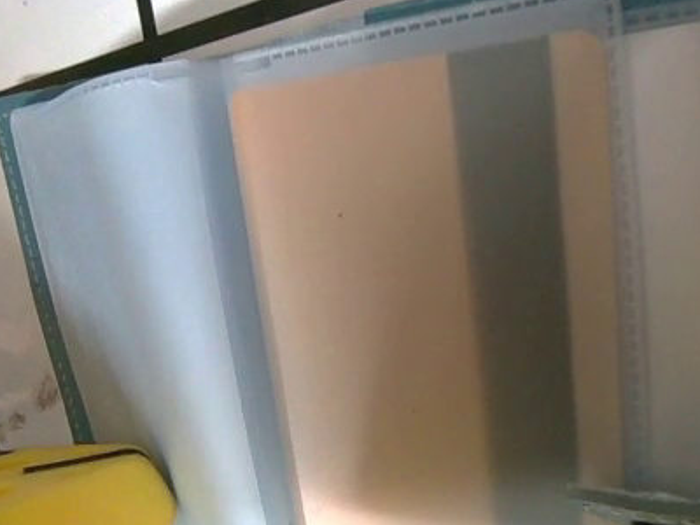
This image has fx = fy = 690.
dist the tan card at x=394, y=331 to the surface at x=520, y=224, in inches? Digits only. 1.0
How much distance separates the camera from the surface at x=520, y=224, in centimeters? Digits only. 8.1
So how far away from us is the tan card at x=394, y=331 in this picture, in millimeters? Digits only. 95
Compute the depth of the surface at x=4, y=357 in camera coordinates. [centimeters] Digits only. 19.1
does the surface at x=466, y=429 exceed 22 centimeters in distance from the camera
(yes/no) No.
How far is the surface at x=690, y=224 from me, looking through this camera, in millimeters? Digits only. 73
